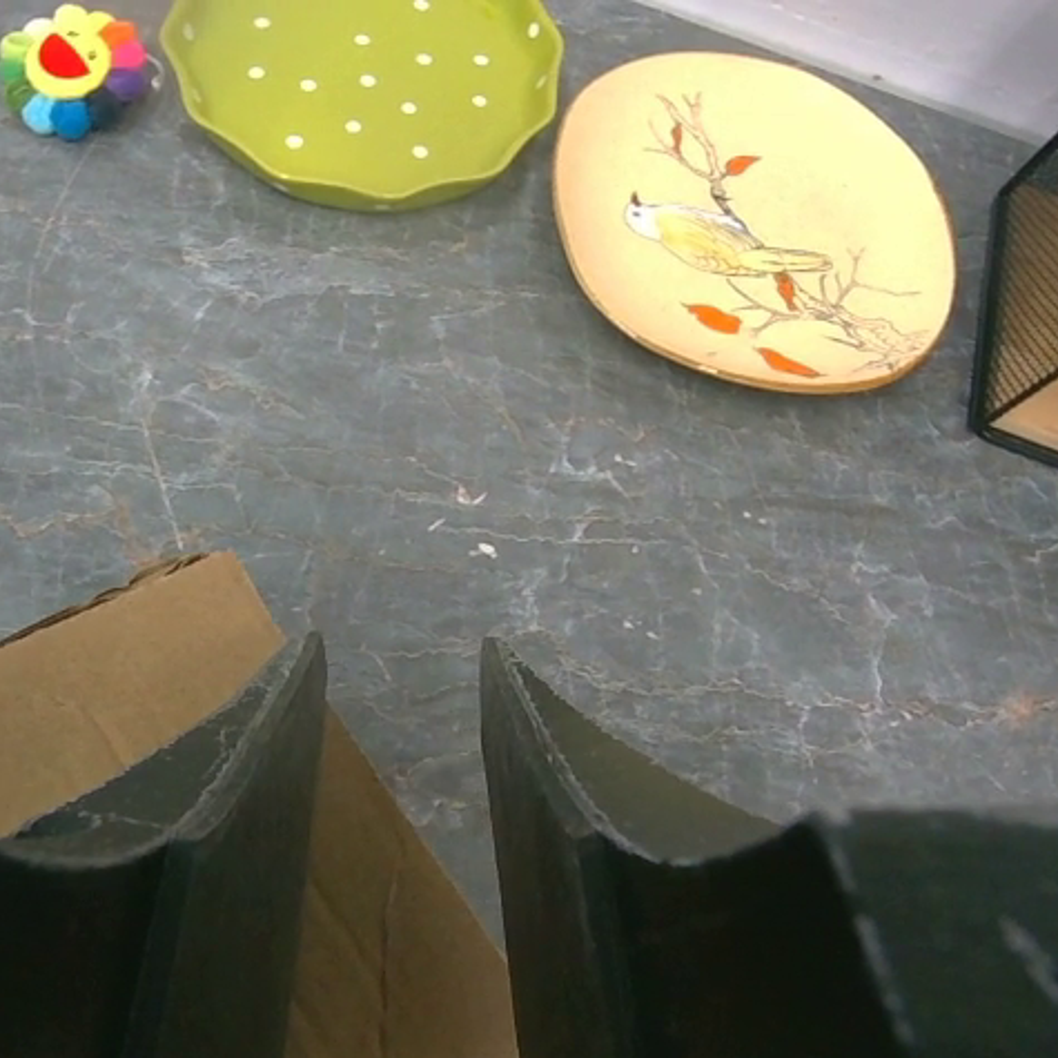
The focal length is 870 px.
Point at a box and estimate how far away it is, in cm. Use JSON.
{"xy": [402, 974], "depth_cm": 14.9}
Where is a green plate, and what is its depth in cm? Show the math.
Location: (366, 105)
Opposite edges: (185, 105), (555, 105)
Size in pixels = 555 − 185 = 370 px
Actual size ≈ 17.5 cm
Distance = focal length × actual size / size in pixels = 870 × 17.5 / 370 = 41.1 cm
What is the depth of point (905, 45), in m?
0.49
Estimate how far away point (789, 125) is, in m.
0.44
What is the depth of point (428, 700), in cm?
33.1
